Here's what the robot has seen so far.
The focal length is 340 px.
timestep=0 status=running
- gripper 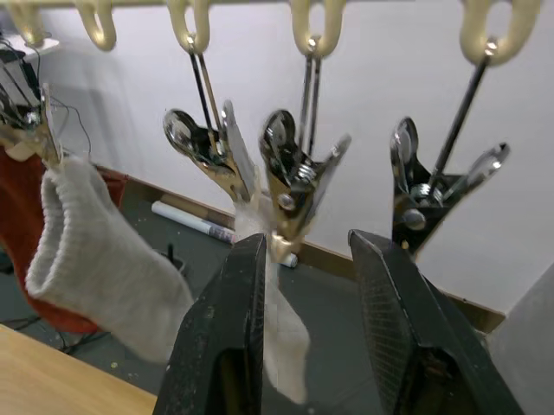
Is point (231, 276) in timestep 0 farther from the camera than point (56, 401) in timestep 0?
Nope
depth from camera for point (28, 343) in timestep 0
Its depth is about 30.6 centimetres.
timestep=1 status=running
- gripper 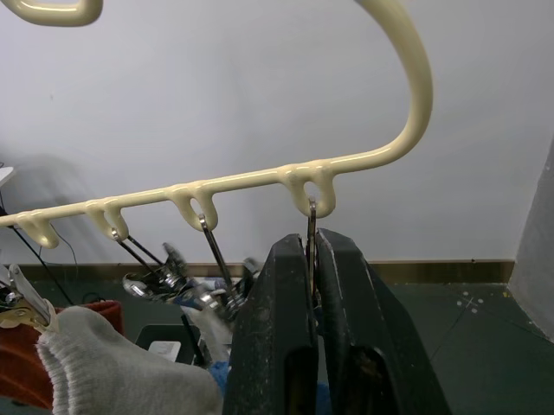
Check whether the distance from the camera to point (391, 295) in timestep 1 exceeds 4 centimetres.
Yep
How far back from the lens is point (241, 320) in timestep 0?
It's roughly 6.5 centimetres from the lens.
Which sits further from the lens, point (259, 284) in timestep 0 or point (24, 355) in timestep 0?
point (24, 355) in timestep 0
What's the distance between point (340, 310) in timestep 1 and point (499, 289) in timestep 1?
That's roughly 123.2 centimetres.
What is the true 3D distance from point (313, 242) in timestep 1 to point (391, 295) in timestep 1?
2.7 centimetres
